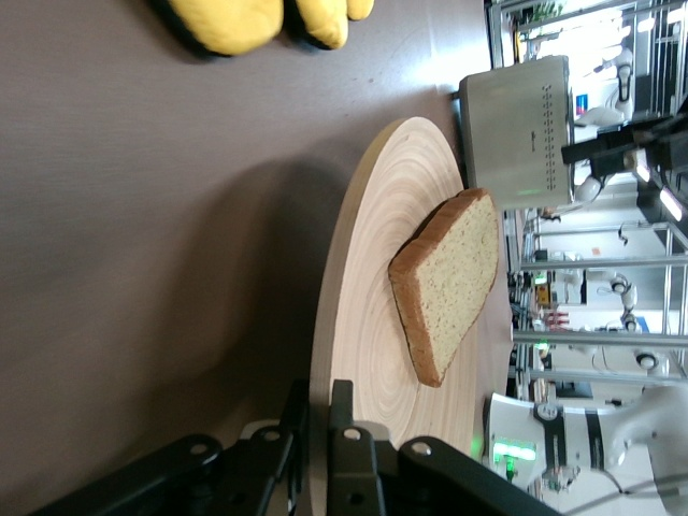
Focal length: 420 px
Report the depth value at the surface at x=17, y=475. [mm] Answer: 114 mm
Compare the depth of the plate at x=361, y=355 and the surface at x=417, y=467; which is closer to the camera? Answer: The surface at x=417, y=467
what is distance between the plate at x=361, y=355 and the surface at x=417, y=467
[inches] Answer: 5.2 in
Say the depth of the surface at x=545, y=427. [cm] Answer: 82.2 cm
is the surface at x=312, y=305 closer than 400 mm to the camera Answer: Yes
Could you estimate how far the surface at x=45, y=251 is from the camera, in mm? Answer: 123 mm
